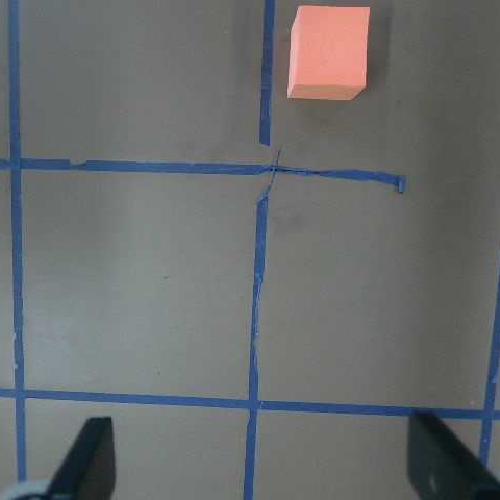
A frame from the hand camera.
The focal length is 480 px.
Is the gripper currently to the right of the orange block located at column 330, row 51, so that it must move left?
no
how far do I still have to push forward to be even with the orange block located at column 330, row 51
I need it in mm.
258 mm
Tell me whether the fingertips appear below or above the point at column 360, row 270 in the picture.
below
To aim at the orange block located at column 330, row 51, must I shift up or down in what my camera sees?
up
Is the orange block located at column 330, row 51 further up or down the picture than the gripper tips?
up
